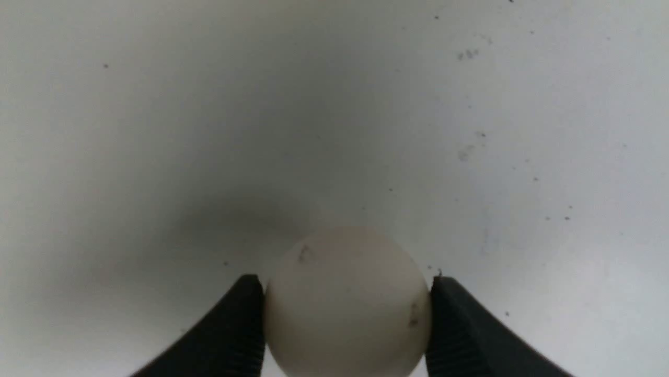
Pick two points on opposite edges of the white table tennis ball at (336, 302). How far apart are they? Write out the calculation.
True span ≈ 3.6 cm
Edge pixels: (265, 302), (429, 302)
Span in the image = 429 - 265 = 164 px
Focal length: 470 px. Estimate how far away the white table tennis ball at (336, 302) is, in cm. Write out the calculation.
Depth = focal length * true span / span in the image = 470 * 3.6 / 164 = 10.3 cm
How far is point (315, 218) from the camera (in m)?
0.136
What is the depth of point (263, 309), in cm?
10.8
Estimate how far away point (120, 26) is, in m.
0.126
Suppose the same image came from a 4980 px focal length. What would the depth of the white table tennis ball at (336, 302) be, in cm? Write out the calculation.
Depth = focal length * true span / span in the image = 4980 * 3.6 / 164 = 109.3 cm
